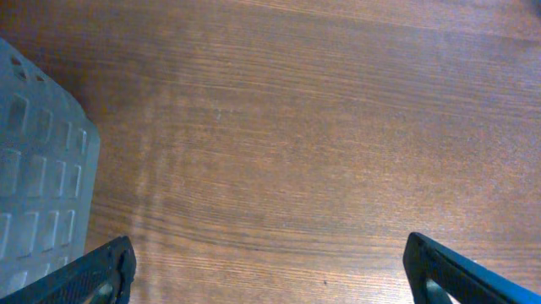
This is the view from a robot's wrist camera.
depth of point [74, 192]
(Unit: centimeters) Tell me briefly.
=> 24.0 centimeters from the camera.
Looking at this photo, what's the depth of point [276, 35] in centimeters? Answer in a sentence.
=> It's 31.8 centimeters away.
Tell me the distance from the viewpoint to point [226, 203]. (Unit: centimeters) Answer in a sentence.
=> That's 27.9 centimeters.
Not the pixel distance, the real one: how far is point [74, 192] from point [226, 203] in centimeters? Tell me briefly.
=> Looks like 13.5 centimeters.
